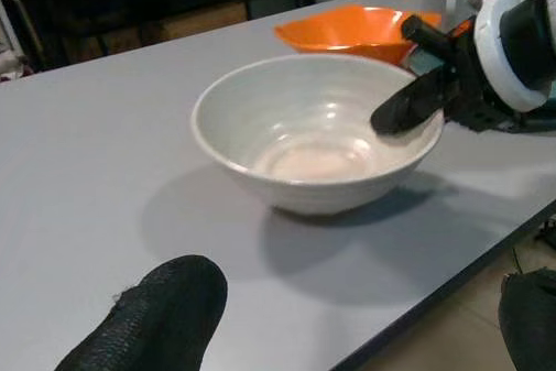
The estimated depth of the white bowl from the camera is 0.357 m.
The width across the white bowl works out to 0.153 m.
